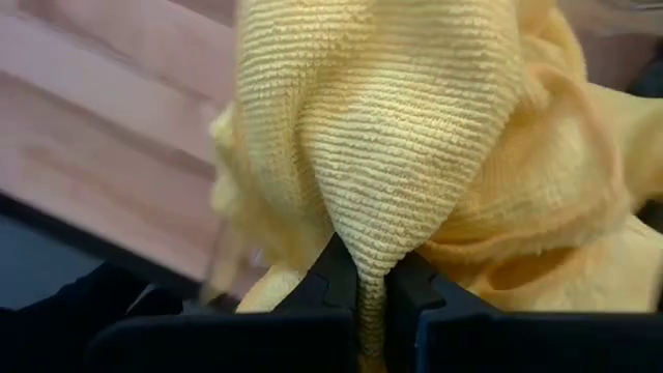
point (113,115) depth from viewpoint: 9.2 inches
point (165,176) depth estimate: 9.6 inches
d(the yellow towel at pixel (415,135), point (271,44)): 1.7 inches
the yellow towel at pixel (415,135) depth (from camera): 3.0 inches
